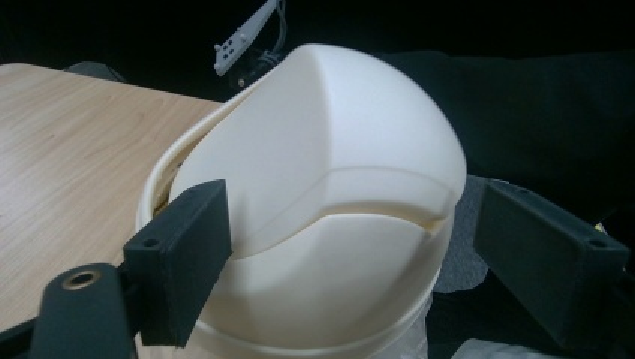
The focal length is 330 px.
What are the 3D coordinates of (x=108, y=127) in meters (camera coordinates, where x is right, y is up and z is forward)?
(-0.252, 0.063, 0.389)

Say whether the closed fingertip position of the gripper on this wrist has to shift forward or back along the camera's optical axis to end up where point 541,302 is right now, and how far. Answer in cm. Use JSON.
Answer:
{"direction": "back", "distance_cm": 3.9}

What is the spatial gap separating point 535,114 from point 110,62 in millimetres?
1413

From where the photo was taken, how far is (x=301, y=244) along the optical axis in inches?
3.72

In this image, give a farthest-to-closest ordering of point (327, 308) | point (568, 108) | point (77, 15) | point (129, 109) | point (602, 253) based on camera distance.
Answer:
point (77, 15), point (129, 109), point (568, 108), point (327, 308), point (602, 253)

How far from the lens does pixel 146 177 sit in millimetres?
336

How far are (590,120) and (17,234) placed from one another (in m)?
0.45

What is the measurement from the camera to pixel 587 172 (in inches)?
9.30

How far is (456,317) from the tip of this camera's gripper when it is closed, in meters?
0.32

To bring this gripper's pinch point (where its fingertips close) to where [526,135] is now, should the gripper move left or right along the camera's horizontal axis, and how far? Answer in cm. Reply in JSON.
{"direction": "right", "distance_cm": 14.7}

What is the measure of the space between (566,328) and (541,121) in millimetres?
216

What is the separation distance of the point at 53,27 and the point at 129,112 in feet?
3.58

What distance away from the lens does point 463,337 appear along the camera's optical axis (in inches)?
13.21

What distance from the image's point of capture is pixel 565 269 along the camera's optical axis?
0.224 ft

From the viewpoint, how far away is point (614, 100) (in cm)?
22.3

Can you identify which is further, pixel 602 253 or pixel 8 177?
pixel 8 177

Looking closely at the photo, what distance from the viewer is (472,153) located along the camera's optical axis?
10.09 inches

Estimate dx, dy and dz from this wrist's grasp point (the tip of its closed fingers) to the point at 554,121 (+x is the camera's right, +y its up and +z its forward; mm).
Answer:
(164, 50, 122)

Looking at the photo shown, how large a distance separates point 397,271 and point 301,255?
1.23 inches

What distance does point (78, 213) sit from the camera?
0.29m

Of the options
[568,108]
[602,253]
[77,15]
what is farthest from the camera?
[77,15]

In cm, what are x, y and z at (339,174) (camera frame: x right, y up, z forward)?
(0.5, 0.1, 7.9)

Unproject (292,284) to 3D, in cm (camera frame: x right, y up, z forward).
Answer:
(-0.7, -3.1, 9.5)

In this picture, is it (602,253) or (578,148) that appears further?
(578,148)

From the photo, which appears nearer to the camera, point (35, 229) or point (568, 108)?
point (568, 108)

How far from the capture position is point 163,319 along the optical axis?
66mm

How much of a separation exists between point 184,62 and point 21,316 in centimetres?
99.8
